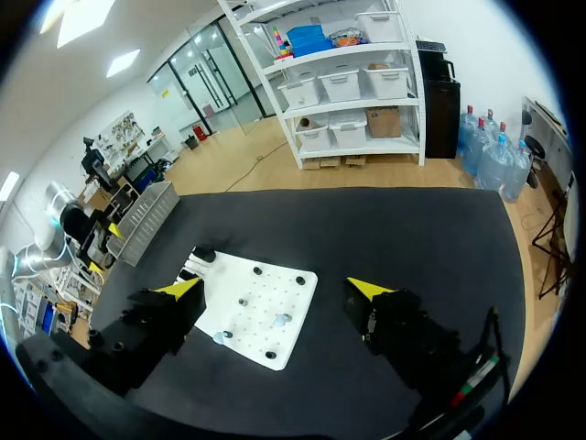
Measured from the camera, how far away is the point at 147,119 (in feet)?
10.957

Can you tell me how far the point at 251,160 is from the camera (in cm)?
235.2

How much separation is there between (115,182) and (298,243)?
2.598m

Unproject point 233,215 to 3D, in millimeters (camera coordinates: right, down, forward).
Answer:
(-115, 5, 461)

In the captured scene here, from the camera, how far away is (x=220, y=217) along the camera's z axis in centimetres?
47.9

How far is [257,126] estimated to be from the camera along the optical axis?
321.8 cm

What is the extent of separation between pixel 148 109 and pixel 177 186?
2.522 metres

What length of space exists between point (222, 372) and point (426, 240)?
0.377m

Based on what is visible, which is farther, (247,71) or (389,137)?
(247,71)

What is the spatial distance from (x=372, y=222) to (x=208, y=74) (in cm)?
414.2

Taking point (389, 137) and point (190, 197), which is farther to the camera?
point (389, 137)

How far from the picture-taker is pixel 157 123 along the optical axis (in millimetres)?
3596

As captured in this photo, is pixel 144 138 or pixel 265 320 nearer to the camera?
pixel 265 320

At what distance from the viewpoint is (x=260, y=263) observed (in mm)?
331

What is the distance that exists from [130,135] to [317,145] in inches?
160.37

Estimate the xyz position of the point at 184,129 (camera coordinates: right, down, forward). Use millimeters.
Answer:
(-2424, -2109, 4094)

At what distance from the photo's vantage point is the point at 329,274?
274 millimetres

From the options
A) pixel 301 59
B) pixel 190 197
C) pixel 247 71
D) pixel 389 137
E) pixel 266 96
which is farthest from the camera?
pixel 266 96

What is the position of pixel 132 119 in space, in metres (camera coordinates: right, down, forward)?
(-3.336, -2.112, 2.986)

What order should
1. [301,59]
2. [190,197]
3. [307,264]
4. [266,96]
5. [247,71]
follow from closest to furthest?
[307,264] → [190,197] → [301,59] → [247,71] → [266,96]

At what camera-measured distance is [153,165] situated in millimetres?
3329

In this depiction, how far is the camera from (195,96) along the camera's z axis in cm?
336.3

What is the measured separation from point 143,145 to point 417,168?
486.9 cm
